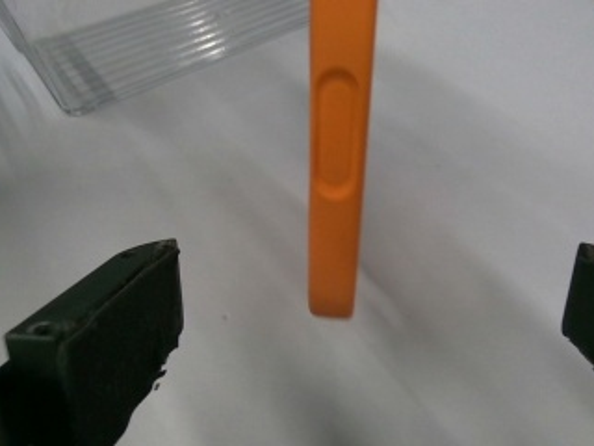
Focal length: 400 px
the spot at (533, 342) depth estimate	0.143 m
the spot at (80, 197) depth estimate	0.208 m
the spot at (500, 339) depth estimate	0.145 m
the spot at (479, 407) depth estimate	0.132 m
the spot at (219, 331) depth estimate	0.158 m
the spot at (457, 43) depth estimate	0.269 m
